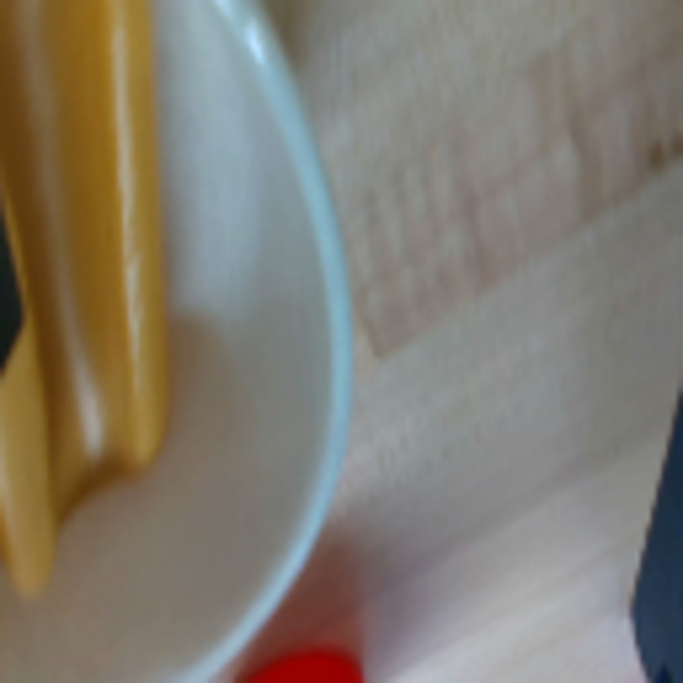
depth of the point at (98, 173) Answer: 10.1 centimeters.
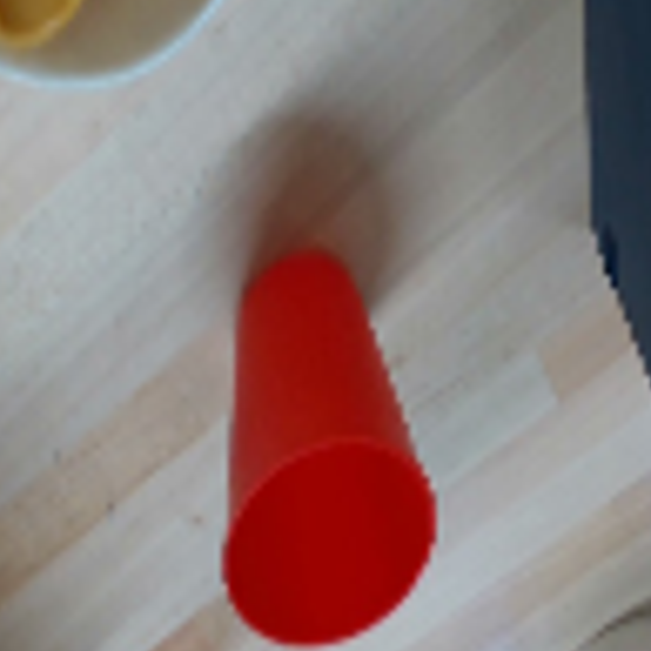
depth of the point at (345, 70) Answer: 28.2 centimeters.
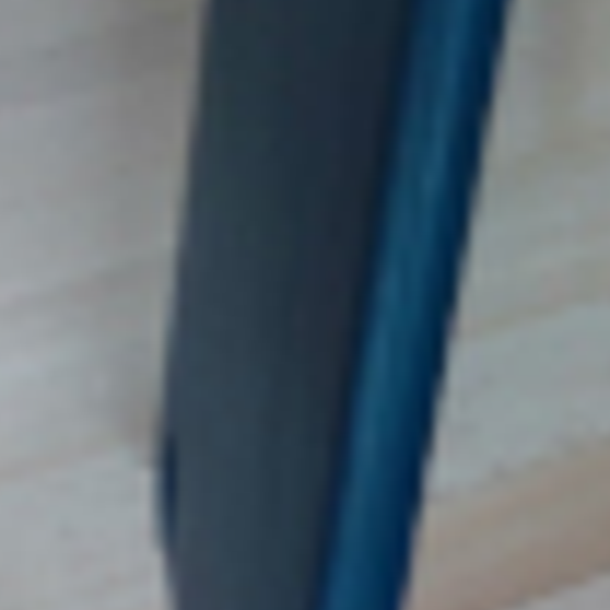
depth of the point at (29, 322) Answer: 36.3 centimeters.
